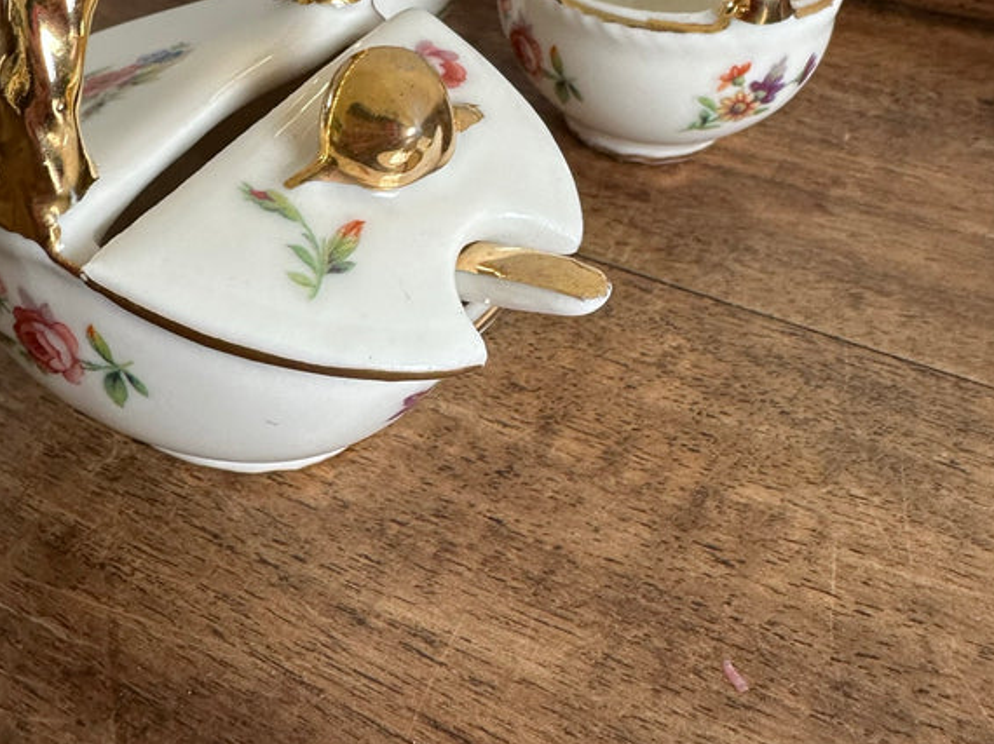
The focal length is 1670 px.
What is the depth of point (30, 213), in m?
0.201
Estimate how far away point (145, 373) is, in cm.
20.5
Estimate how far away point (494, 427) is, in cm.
25.0
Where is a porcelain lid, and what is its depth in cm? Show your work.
Pixel: (349, 230)
Endpoints: (112, 293), (562, 161)
Apparent span = √((562 − 112)² + (293 − 161)²) = 469 px
Physical span ≈ 5.7 cm
Distance from the camera = focal length × physical span / apparent span = 1670 × 5.7 / 469 = 20.3 cm
